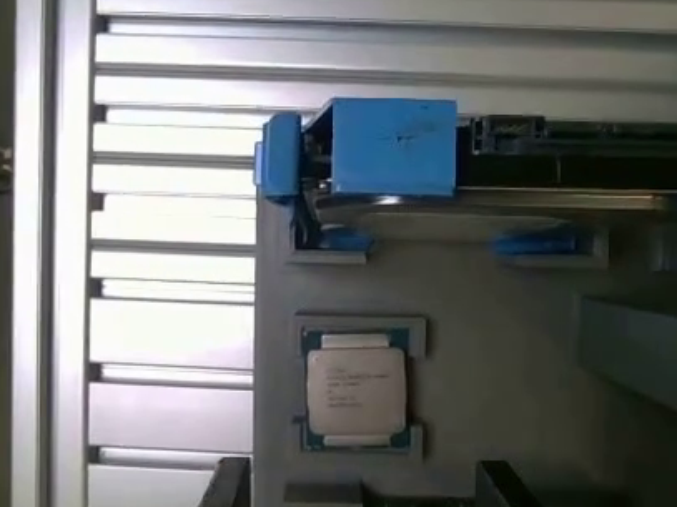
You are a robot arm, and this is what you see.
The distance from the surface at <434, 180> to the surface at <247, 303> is 177mm.
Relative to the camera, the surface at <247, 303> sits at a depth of 298mm.
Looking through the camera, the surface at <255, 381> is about 292mm away.
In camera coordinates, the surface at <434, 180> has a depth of 137mm.
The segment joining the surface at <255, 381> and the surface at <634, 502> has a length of 178mm.
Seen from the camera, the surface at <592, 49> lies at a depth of 300mm.
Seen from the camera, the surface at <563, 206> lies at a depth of 148mm.
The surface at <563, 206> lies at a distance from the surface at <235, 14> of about 203mm.
